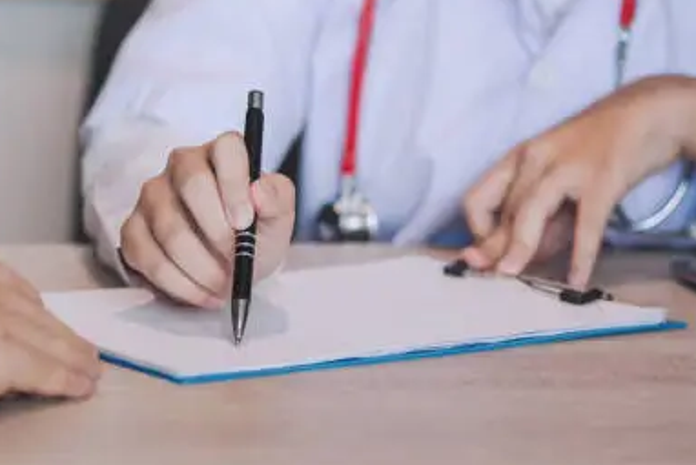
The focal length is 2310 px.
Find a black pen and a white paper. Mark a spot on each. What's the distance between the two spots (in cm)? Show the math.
Black pen: at (246, 236), depth: about 113.0 cm
White paper: at (330, 321), depth: about 115.3 cm
Offset across the image: about 6.0 cm
Depth offset = 115.3 - 113.0 = 2.3 cm
Straight-line distance = sqrt(offset across the image^2 + depth offset^2) = sqrt(6.0^2 + 2.3^2) = 6.4 cm
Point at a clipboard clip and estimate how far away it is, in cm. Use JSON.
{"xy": [540, 285], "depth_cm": 125.3}
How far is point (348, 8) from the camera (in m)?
1.573
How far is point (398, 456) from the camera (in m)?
0.961
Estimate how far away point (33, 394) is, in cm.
101.4
